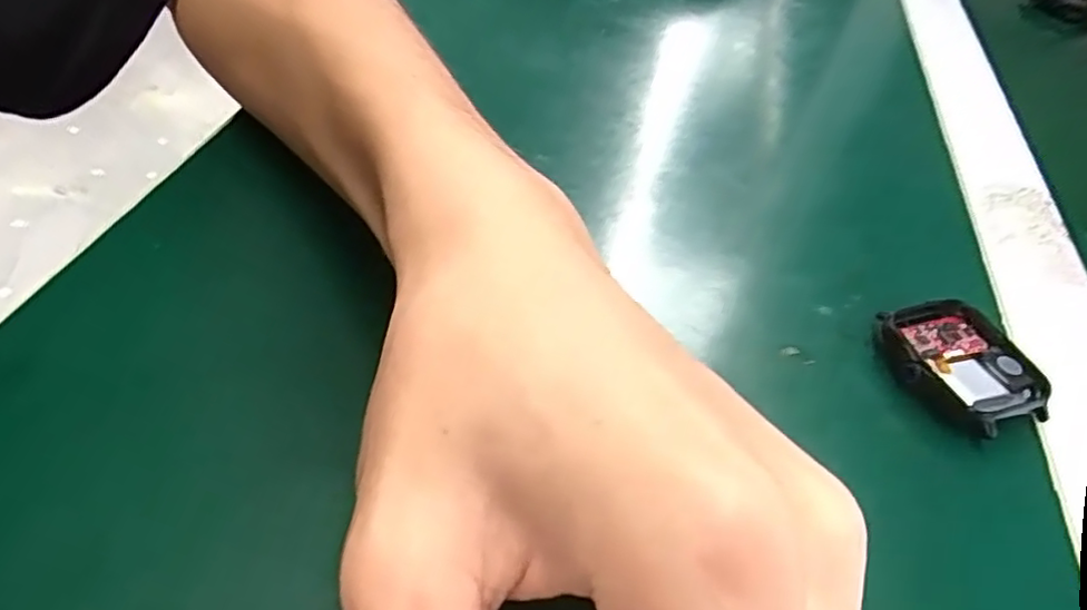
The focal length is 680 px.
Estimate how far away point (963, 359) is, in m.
0.209
